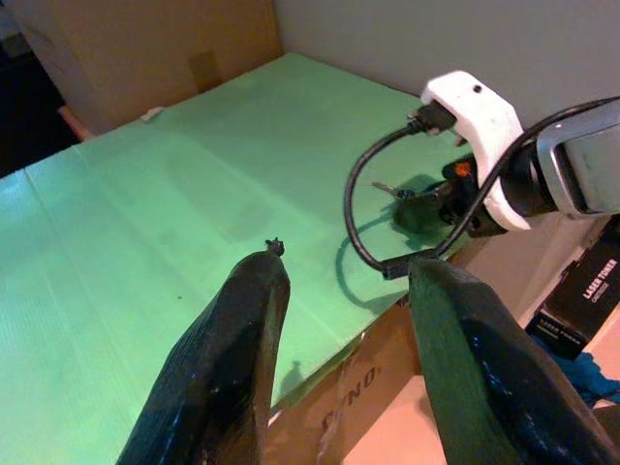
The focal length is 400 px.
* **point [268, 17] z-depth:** 64.1 cm.
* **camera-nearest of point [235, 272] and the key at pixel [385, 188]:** Point [235, 272].
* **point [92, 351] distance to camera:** 30.2 cm.
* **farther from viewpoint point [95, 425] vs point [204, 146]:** Point [204, 146].
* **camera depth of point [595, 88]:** 38.9 cm.
